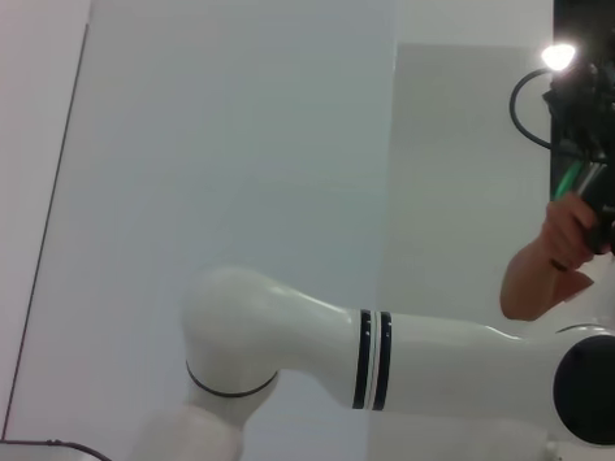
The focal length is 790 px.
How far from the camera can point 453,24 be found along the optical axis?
6.782ft

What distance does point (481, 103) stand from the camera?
200.2 cm

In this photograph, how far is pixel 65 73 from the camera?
961 millimetres

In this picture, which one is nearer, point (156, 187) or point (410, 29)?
point (156, 187)

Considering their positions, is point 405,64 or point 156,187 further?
point 405,64

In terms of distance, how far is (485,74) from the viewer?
202.4 cm

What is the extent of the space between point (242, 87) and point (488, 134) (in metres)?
1.12

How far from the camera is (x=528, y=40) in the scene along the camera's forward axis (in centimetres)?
205.0

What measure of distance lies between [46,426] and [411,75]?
141.5 cm

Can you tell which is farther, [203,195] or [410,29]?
[410,29]

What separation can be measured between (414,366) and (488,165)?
152.2 cm

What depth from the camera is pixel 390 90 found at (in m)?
1.00

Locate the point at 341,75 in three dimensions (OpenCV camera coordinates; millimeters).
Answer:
(43, -197, 1004)

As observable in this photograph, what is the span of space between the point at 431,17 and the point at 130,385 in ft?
4.87

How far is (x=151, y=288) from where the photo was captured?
3.028ft

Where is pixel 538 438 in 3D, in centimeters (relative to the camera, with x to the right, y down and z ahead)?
(53.1, 47.8, 181.8)

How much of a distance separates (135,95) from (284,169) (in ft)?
0.67

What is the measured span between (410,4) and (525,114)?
16.78 inches

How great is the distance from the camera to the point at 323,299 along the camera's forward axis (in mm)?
926

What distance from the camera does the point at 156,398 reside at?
88.9cm

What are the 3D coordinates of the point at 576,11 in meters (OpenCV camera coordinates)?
(1.670, -1.367, 4.899)
